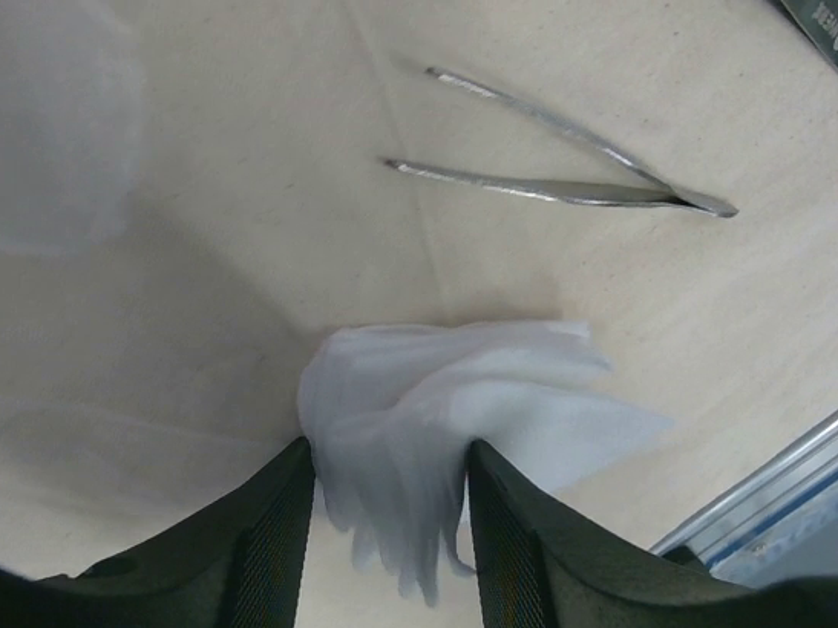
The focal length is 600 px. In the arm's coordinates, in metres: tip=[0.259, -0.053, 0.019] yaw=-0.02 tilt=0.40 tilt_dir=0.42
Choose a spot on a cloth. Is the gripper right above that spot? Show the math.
Cloth: pixel (270, 238)
Where the gripper would land: (390, 454)
Gap right in the image: about -0.021 m
Gap up in the image: about 0.060 m
Image right, in the arm's axes = (cos(yaw), sin(yaw)) = (cos(-0.02), sin(-0.02)) = (1.000, -0.020)
Image up, in the arm's axes = (-sin(yaw), cos(yaw)) = (0.020, 1.000)
Move = gap right * image right + gap up * image up = -0.021 * (1.000, -0.020) + 0.060 * (0.020, 1.000) = (-0.020, 0.060) m
Target = tip + move = (0.259, -0.053) + (-0.020, 0.060) = (0.239, 0.007) m
Distance to move = sqrt((-0.020)^2 + 0.060^2) = 0.063 m
Lined up (within 0.02 m)? 0.063 >= 0.02, so no
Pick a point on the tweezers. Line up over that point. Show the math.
Tweezers: pixel (596, 195)
Where the gripper would land: (390, 454)
Gap right in the image: about 0.052 m
Gap up in the image: about 0.057 m
Image right, in the arm's axes = (cos(yaw), sin(yaw)) = (cos(-0.02), sin(-0.02)) = (1.000, -0.020)
Image up, in the arm's axes = (-sin(yaw), cos(yaw)) = (0.020, 1.000)
Move = gap right * image right + gap up * image up = 0.052 * (1.000, -0.020) + 0.057 * (0.020, 1.000) = (0.053, 0.056) m
Target = tip + move = (0.259, -0.053) + (0.053, 0.056) = (0.312, 0.003) m
Distance to move = sqrt(0.053^2 + 0.056^2) = 0.077 m
Lined up to begin with (within 0.02 m)? 0.077 >= 0.02, so no
